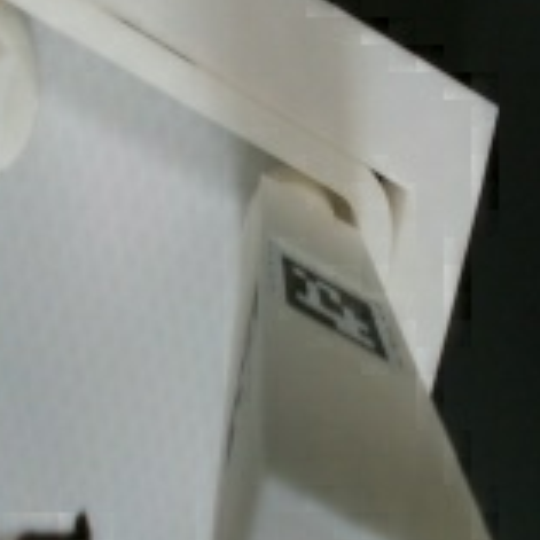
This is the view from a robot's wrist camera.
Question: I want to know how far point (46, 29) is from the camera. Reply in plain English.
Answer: About 17.6 centimetres.

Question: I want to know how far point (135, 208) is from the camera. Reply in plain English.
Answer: About 18.6 centimetres.

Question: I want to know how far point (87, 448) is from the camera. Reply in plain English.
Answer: About 19.7 centimetres.

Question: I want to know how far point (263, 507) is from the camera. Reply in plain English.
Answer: About 5.8 centimetres.

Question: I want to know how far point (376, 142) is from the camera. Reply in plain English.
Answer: About 15.9 centimetres.

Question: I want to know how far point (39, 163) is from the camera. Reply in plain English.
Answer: About 18.3 centimetres.

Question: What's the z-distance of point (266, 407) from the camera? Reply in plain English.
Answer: That's 6.8 centimetres.

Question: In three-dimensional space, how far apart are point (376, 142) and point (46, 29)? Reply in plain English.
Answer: Around 10.6 centimetres.

